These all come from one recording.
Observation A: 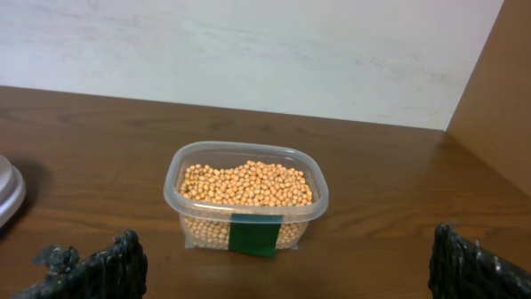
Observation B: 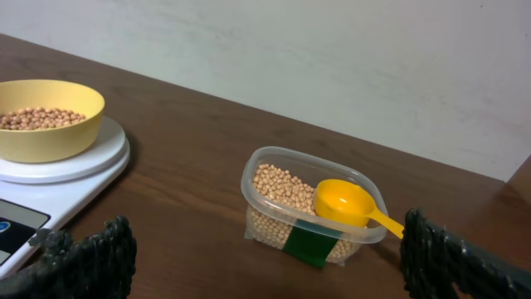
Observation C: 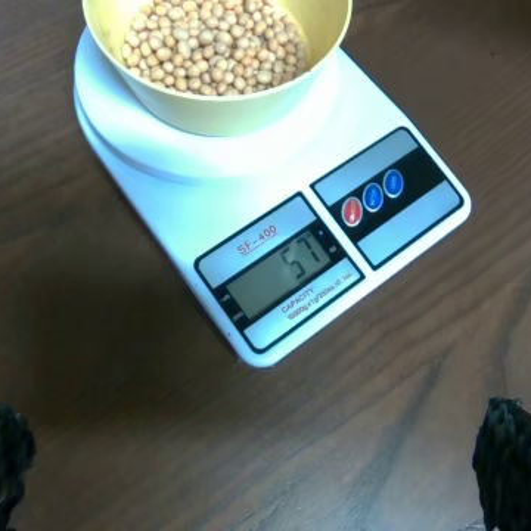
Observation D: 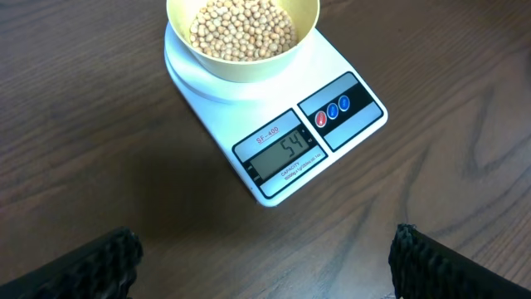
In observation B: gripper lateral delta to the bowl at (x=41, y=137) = 20.3 centimeters left
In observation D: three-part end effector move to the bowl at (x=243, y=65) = 1.7 centimeters left, 4.0 centimeters up and 13.8 centimeters forward
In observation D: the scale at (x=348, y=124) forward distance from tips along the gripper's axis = 16.4 centimeters
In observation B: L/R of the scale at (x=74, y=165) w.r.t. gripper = left
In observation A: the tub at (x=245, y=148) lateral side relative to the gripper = left
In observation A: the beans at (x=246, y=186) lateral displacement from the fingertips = 3.9 centimeters left
